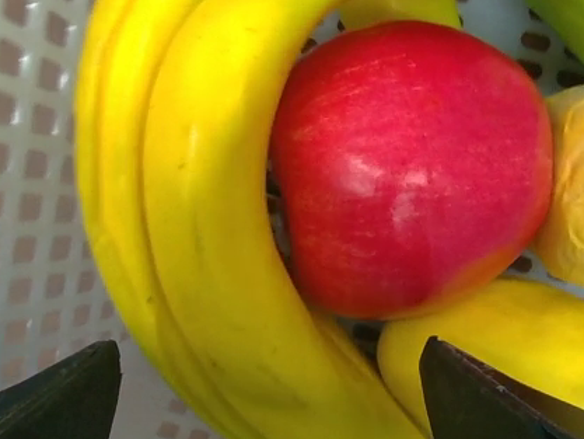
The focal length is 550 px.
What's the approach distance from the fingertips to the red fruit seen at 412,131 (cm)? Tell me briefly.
2.9 centimetres in the pointing direction.
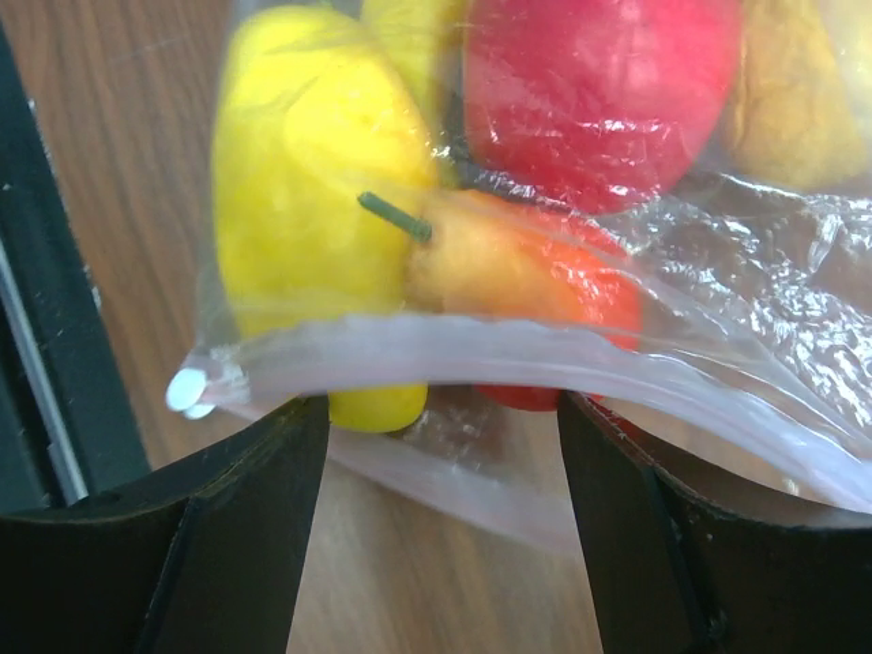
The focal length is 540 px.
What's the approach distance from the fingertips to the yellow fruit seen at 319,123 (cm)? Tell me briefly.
4.9 centimetres in the pointing direction.
